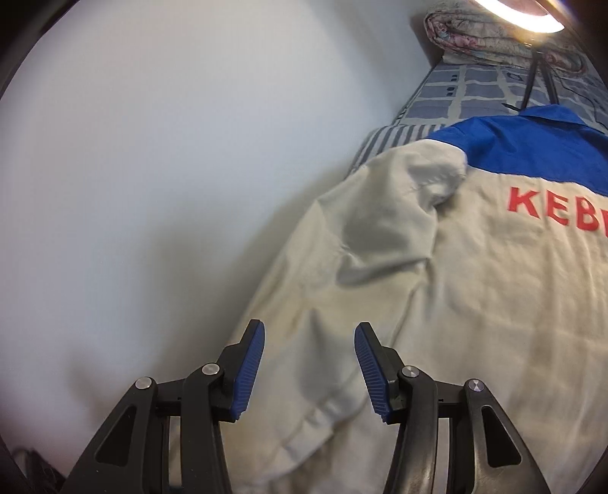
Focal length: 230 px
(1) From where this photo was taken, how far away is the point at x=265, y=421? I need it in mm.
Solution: approximately 190 millimetres
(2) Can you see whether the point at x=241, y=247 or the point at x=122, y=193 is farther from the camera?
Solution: the point at x=241, y=247
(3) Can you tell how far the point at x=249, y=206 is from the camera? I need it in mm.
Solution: approximately 395 millimetres
